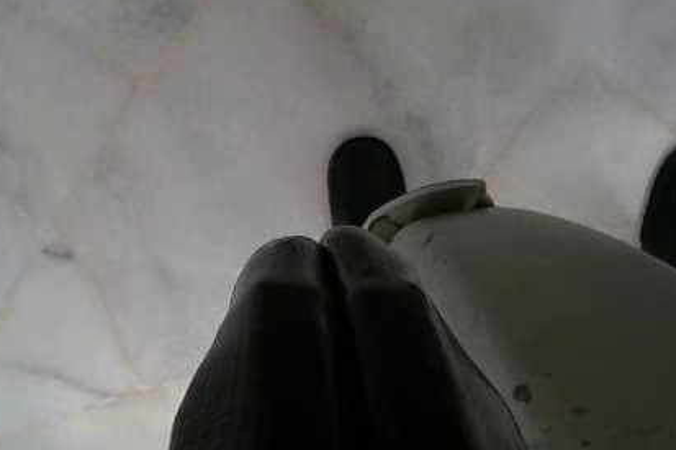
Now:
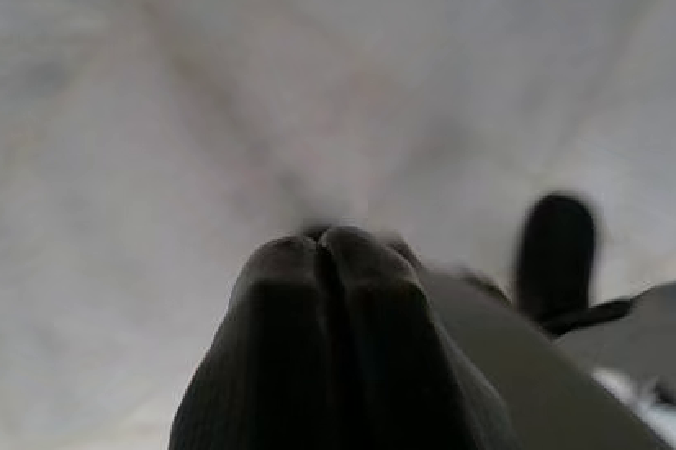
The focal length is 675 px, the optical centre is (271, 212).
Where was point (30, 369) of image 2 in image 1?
[149, 303]
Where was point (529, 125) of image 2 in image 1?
[672, 67]
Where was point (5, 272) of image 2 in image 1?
[127, 208]
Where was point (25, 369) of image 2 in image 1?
[145, 303]
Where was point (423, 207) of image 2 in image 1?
[552, 151]
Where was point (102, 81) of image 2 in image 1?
[226, 16]
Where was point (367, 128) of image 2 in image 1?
[498, 68]
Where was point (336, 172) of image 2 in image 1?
[463, 114]
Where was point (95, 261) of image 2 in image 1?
[216, 199]
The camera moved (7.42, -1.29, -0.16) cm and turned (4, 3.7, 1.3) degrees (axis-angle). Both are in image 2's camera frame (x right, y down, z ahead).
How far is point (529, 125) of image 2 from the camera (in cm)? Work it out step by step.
Match in image 1: (672, 67)
Lens distortion: small
Corrected for the turn = (672, 67) rotated by (-4, -3.7, -1.3) degrees = (608, 112)
Shift in x = 608 - 529 = 79 px
Pixels from centre = 608 - 271 = 337 px
Depth = (focal length * move right - pixels from centre * move ahead) / shift = (675 * 7.42 - 337 * (-0.16)) / 79 = (5008.5 - (-53.92)) / 79 = 5062.42 / 79 = 64.1 cm
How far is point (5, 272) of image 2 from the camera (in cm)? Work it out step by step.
Match in image 1: (127, 208)
Lens distortion: small
Corrected for the turn = (127, 208) rotated by (-4, -3.7, -1.3) degrees = (81, 259)
Shift in x = 81 - 5 = 76 px
Pixels from centre = 81 - 271 = -190 px
Depth = (focal length * move right - pixels from centre * move ahead) / shift = (675 * 7.42 - (-190) * (-0.16)) / 76 = (5008.5 - 30.4) / 76 = 4978.1 / 76 = 65.5 cm
